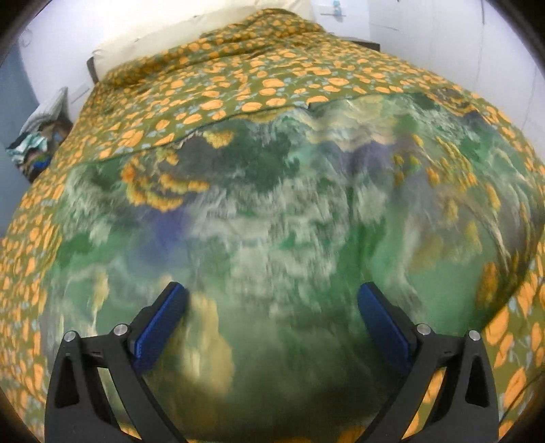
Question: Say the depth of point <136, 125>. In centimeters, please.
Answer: 40.8 cm.

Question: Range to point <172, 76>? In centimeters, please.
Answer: 67.8 cm.

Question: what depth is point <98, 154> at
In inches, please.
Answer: 14.5 in.

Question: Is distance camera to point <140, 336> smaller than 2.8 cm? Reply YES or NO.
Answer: NO.

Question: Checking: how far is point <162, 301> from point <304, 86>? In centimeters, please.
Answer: 46.1 cm.

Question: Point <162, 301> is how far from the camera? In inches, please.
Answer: 3.6 in.

